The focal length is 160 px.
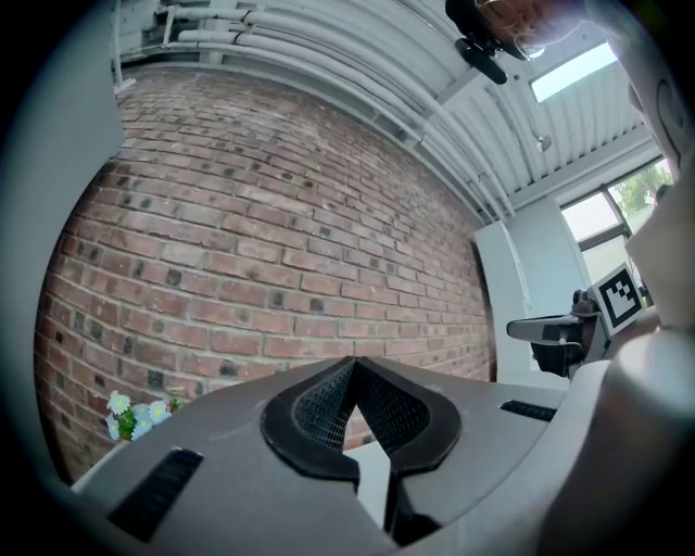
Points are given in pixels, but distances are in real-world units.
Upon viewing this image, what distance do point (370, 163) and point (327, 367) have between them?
0.96 metres

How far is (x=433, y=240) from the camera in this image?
0.87 m

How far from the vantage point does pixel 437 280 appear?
772 mm

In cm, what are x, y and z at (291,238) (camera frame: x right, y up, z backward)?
(-17.0, 11.1, -44.4)

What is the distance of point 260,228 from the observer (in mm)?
402

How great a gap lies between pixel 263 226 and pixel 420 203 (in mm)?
904

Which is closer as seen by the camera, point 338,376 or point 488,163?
point 338,376

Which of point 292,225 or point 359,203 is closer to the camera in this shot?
point 292,225

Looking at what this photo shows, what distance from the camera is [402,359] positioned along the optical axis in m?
0.53

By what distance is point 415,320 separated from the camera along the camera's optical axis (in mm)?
612

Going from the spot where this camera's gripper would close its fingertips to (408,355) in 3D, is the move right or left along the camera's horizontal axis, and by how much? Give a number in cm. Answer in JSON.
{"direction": "right", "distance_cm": 20.0}

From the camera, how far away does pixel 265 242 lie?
0.40m

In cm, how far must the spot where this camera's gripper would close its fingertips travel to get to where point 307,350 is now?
32.5

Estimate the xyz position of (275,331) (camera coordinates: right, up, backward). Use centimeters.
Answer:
(-18.0, -12.8, -35.7)

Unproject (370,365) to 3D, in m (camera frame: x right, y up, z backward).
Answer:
(0.012, -0.054, -0.093)

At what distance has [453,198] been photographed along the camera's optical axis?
1.40 metres

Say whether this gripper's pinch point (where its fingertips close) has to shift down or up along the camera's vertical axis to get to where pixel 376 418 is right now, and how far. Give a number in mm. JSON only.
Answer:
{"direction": "down", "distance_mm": 31}

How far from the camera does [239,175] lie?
0.40 metres

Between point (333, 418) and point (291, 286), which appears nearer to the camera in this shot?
point (333, 418)

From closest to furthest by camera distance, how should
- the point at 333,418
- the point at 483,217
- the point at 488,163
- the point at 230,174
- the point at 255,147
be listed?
1. the point at 333,418
2. the point at 230,174
3. the point at 255,147
4. the point at 488,163
5. the point at 483,217

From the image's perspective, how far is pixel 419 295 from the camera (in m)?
0.66

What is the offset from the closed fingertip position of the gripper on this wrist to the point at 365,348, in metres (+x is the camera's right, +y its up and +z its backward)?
(0.033, -0.158, -0.358)

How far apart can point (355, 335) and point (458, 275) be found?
83.6 cm

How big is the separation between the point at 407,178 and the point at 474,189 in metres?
1.14

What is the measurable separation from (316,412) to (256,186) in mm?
566

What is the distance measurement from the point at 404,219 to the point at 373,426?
82.2 cm

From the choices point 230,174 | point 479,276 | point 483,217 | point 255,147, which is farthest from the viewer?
point 483,217
